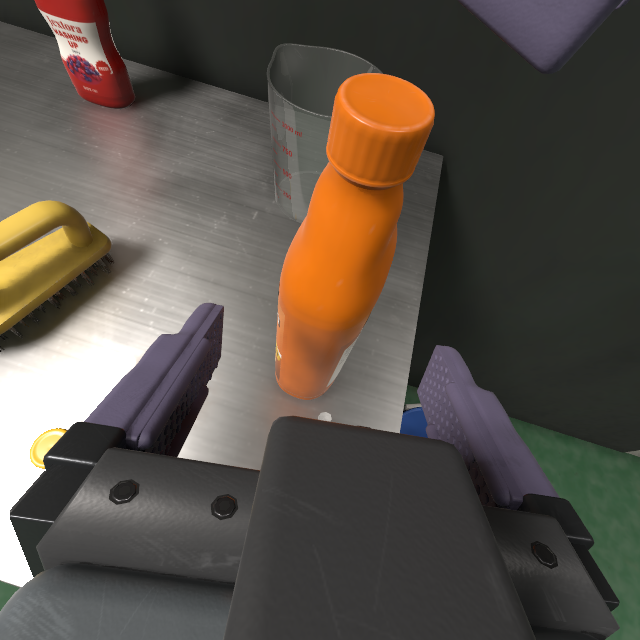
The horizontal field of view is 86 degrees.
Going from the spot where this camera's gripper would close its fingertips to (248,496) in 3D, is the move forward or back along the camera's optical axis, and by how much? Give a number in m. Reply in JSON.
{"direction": "back", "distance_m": 0.093}

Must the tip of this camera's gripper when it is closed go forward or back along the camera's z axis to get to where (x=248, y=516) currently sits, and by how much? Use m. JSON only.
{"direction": "back", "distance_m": 0.097}

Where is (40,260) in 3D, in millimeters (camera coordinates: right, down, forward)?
(-259, -55, 317)

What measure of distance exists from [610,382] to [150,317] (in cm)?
114.6

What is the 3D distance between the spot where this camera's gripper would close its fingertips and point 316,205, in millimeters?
68

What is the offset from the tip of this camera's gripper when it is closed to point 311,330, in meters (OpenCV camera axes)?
(-0.008, -0.008, 0.037)

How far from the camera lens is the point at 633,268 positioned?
2.013ft

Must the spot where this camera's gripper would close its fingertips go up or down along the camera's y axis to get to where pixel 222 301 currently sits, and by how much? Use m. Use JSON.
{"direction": "up", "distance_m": 0.034}

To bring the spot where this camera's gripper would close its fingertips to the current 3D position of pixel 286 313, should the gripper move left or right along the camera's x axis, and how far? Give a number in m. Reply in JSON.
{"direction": "left", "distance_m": 0.022}

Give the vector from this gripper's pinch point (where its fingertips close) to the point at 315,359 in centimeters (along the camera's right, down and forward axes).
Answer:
(-0.6, 1.2, 7.1)

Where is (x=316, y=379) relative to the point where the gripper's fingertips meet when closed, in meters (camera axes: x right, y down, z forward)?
(-0.006, 0.032, 0.108)

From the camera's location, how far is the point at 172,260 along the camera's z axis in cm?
37.9

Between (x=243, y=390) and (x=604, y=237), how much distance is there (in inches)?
25.32

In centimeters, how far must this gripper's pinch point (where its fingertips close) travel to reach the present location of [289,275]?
4.9

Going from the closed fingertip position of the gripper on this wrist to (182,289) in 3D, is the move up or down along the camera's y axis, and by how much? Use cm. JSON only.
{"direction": "up", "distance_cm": 4.7}

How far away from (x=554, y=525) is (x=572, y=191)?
2.030 feet

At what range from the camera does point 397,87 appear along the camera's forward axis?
134 mm

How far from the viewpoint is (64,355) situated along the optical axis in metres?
0.315

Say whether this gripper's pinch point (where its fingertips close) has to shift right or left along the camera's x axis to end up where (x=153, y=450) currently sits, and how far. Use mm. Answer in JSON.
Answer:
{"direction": "left", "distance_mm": 49}

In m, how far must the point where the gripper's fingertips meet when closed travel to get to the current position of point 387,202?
0.072
